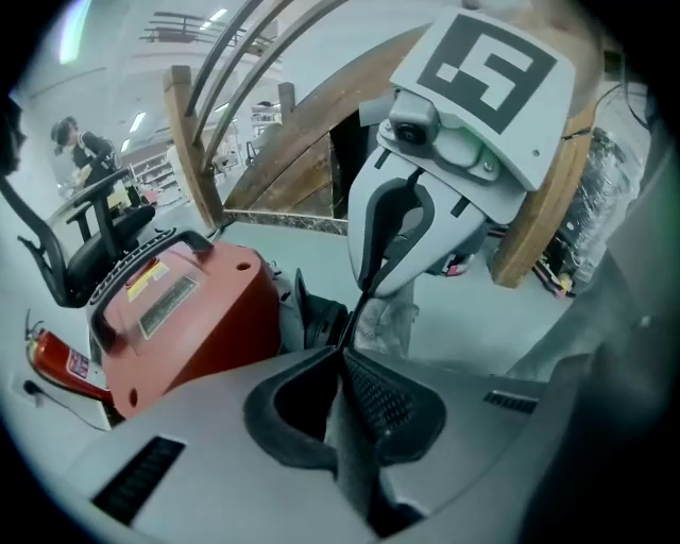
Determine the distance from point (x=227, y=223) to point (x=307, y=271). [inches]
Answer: ~39.2in
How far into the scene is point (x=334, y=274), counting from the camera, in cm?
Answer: Somewhere near 79.8cm.
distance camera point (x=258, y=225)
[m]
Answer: Close to 1.176m.
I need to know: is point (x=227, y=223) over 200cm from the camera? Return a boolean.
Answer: false
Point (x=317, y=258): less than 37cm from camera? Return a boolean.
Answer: false
